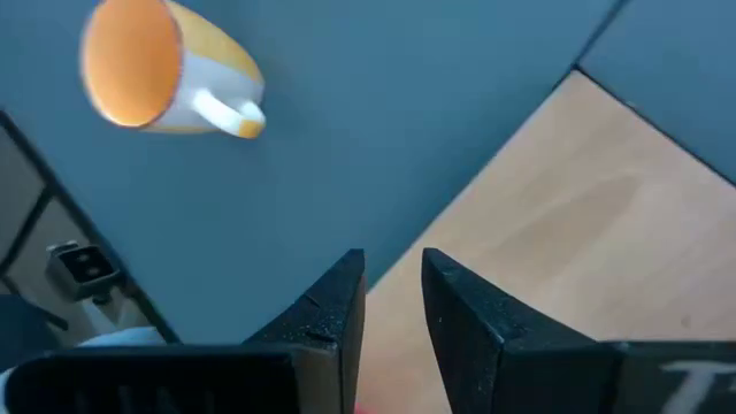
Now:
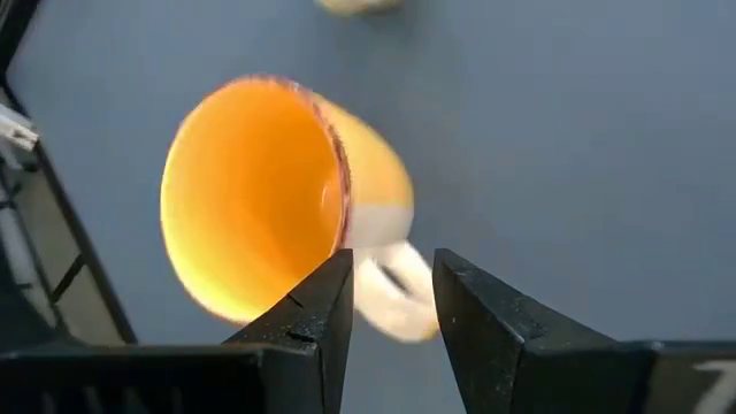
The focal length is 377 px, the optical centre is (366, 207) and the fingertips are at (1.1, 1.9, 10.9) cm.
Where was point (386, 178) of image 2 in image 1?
[218, 44]
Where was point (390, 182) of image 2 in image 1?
[221, 47]
